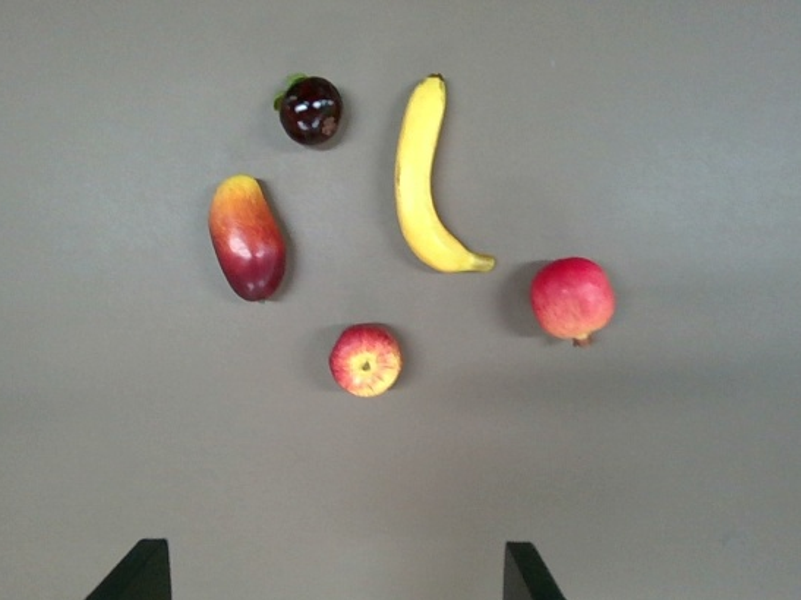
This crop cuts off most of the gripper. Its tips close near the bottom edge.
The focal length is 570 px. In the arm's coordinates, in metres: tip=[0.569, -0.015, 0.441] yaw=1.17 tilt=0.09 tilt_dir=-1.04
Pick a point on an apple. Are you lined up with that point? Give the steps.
Apple: pixel (368, 360)
Where the gripper would land: (383, 357)
Offset right in the picture ≈ -0.015 m
Offset up in the picture ≈ -0.003 m
Picture right, in the arm's axes = (cos(yaw), sin(yaw)) = (cos(1.17), sin(1.17)) = (0.390, 0.921)
Picture up, in the arm's axes = (-sin(yaw), cos(yaw)) = (-0.921, 0.390)
Move = offset right * picture right + offset up * picture up = -0.015 * (0.390, 0.921) + (-0.003) * (-0.921, 0.390) = (-0.003, -0.015) m
Goal = tip + move = (0.569, -0.015) + (-0.003, -0.015) = (0.566, -0.030) m
Length of the move = sqrt((-0.003)^2 + (-0.015)^2) = 0.015 m
Lined up (within 0.02 m)? 0.015 < 0.02, so yes
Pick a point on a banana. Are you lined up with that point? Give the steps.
Banana: pixel (423, 183)
Where the gripper would land: (383, 357)
Offset right in the picture ≈ 0.040 m
Offset up in the picture ≈ 0.164 m
Picture right, in the arm's axes = (cos(yaw), sin(yaw)) = (cos(1.17), sin(1.17)) = (0.390, 0.921)
Picture up, in the arm's axes = (-sin(yaw), cos(yaw)) = (-0.921, 0.390)
Move = offset right * picture right + offset up * picture up = 0.040 * (0.390, 0.921) + 0.164 * (-0.921, 0.390) = (-0.135, 0.101) m
Goal = tip + move = (0.569, -0.015) + (-0.135, 0.101) = (0.434, 0.086) m
Length of the move = sqrt((-0.135)^2 + 0.101^2) = 0.169 m
Lined up (within 0.02 m)? 0.169 >= 0.02, so no
